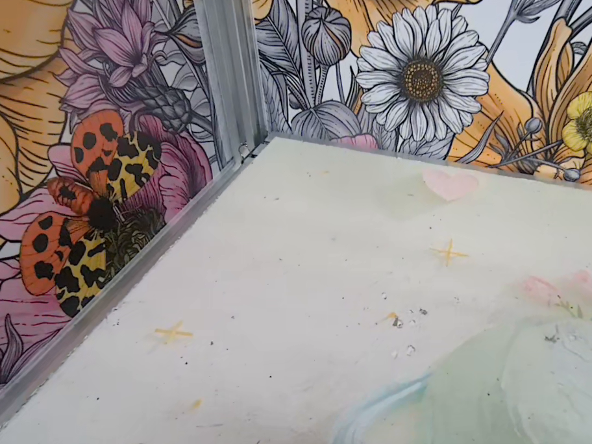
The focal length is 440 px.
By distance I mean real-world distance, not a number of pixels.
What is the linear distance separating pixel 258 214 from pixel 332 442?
0.656ft

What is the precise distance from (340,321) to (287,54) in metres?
0.300

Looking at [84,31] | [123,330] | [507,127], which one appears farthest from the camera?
[507,127]

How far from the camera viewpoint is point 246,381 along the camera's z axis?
24.9cm

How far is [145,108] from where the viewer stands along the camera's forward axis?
40.5 cm

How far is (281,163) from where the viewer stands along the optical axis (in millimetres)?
436

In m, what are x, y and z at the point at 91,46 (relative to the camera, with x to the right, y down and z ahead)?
(-0.138, -0.112, 0.352)

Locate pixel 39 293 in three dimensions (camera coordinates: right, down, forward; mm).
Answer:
(-173, 49, 339)

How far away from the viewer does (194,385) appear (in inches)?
9.89

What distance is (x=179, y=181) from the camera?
0.460 metres

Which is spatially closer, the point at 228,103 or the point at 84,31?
the point at 84,31

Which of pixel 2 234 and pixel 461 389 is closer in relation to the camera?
pixel 461 389

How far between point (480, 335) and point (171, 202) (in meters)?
0.313

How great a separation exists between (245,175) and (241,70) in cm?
11.8

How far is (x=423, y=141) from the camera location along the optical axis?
1.509ft

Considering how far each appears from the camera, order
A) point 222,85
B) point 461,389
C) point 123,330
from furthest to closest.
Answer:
point 222,85, point 123,330, point 461,389

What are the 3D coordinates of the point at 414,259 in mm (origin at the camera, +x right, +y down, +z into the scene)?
(88, 26, 314)

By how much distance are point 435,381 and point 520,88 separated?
0.286 metres

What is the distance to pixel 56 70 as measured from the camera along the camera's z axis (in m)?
0.331

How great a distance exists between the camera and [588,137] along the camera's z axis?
38.2cm

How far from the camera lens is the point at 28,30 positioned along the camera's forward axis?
0.312 metres

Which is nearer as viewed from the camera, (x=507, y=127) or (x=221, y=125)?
(x=507, y=127)

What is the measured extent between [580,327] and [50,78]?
14.73 inches
